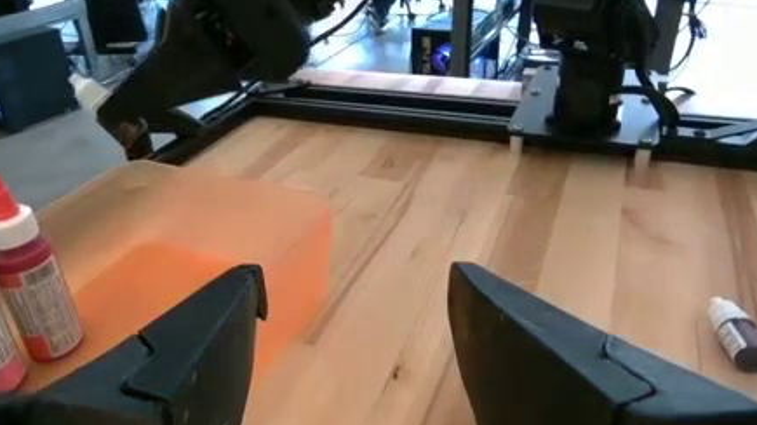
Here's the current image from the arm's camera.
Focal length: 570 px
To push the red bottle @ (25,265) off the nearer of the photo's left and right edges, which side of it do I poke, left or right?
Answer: Right.
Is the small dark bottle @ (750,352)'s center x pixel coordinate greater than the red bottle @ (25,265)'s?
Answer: Yes.
